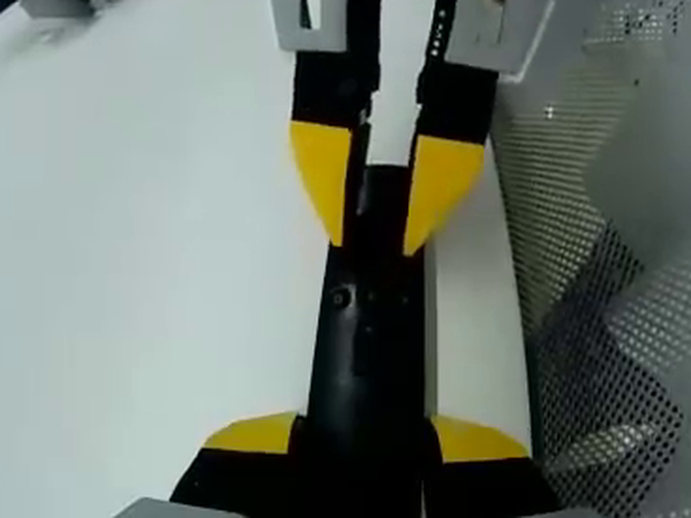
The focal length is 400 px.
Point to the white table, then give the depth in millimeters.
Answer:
[66,356], 147 millimeters

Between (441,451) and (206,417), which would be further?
(206,417)

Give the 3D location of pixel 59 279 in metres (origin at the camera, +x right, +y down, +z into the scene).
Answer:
(-0.150, 0.015, 0.170)

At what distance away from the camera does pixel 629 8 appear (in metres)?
0.13

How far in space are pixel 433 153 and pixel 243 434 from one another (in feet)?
0.32

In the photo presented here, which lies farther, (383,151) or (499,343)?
(383,151)

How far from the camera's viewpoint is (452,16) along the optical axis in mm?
93

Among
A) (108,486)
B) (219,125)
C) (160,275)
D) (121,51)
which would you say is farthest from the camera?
(121,51)

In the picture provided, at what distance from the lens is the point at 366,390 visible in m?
0.13

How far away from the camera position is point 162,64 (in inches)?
10.83

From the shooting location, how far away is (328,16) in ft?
0.33

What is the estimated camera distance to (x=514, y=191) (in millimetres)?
196

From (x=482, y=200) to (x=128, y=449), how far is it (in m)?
0.19

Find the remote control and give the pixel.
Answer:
(368, 375)

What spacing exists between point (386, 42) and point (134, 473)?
0.31 meters

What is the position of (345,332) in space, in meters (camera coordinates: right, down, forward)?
(0.000, 0.026, 0.139)

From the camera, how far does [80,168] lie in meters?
0.21

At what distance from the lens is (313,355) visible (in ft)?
0.47

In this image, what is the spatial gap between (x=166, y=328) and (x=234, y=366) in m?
0.04
